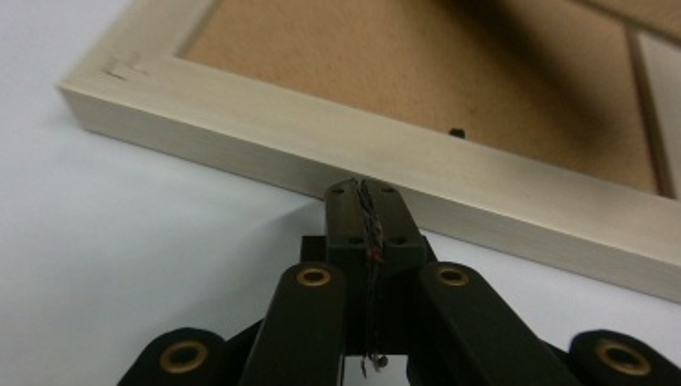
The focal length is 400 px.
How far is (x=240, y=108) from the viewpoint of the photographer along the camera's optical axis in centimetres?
15.2

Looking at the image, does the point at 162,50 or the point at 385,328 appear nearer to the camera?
the point at 385,328

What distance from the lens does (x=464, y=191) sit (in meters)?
0.149

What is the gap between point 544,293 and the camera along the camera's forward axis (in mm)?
160

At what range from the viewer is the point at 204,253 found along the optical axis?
146 mm

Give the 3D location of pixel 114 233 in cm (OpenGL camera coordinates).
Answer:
(-8.5, -1.5, -14.4)

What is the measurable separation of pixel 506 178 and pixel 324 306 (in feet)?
0.375

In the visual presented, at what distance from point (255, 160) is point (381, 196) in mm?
68

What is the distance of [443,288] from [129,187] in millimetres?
134

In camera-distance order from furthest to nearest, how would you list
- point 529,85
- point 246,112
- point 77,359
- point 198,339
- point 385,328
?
point 529,85 → point 246,112 → point 77,359 → point 385,328 → point 198,339

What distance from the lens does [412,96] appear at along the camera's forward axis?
0.620 ft

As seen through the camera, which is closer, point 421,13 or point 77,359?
point 77,359

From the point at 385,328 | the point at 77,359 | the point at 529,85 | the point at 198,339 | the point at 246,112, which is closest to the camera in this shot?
the point at 198,339

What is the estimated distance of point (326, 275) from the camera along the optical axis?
74 mm

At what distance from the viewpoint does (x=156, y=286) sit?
5.40 inches

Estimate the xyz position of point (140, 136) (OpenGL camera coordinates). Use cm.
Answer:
(-8.2, 2.3, -15.7)

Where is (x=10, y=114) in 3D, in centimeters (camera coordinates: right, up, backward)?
(-14.1, 3.4, -16.2)

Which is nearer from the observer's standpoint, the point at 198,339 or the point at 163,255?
the point at 198,339

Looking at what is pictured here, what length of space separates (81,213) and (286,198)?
0.259 ft

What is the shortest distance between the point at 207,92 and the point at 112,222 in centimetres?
6.2

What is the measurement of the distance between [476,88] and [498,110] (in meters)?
0.016

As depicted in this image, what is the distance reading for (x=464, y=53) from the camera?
0.688 feet

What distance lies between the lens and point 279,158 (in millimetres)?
149
